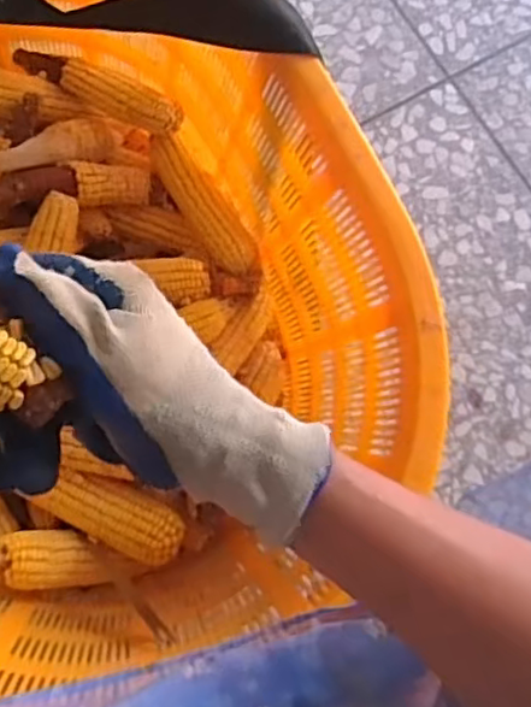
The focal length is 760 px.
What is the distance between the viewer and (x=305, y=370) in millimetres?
735

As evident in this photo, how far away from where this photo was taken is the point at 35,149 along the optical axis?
2.263 feet

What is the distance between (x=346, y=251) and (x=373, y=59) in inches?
16.92

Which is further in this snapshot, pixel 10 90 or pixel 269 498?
pixel 10 90

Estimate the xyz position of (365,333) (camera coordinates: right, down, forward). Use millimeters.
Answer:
(74, -18, 595)

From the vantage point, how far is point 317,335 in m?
0.69

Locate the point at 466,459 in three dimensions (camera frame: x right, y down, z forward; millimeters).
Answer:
(206, 106, 849)

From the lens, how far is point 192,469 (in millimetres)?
308

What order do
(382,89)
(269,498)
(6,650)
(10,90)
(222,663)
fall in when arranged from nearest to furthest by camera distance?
1. (269,498)
2. (222,663)
3. (6,650)
4. (10,90)
5. (382,89)

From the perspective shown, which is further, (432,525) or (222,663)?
(222,663)

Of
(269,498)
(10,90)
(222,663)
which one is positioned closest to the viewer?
(269,498)

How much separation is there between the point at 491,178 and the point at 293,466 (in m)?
0.69

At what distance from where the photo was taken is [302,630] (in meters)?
0.48

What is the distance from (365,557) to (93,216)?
524 mm

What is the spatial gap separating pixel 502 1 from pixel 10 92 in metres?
0.62

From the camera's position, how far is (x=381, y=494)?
32.0cm

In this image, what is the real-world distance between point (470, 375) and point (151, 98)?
0.45m

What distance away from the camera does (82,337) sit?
291 millimetres

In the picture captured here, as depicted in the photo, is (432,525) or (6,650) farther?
(6,650)

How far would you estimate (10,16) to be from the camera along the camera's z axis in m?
0.57

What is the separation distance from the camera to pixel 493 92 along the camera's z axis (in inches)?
36.38

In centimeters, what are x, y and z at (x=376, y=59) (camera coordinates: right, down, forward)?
(13.3, -35.6, 90.8)

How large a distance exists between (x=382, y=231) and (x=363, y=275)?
0.05 metres
